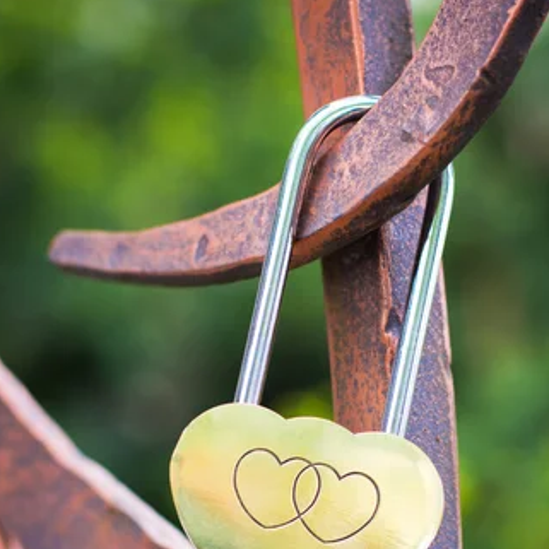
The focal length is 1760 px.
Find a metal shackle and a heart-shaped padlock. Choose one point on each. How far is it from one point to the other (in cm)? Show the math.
Metal shackle: pixel (283, 260), depth ~ 36.1 cm
Heart-shaped padlock: pixel (312, 462), depth ~ 34.6 cm
Gap across the image ~ 4.2 cm
Depth gap = 36.1 - 34.6 = 1.5 cm
Distance = sqrt(gap across the image**2 + depth gap**2) = sqrt(4.2**2 + 1.5**2) = 4.5 cm
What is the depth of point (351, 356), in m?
0.379
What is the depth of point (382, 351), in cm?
36.9
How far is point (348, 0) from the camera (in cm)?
37.2
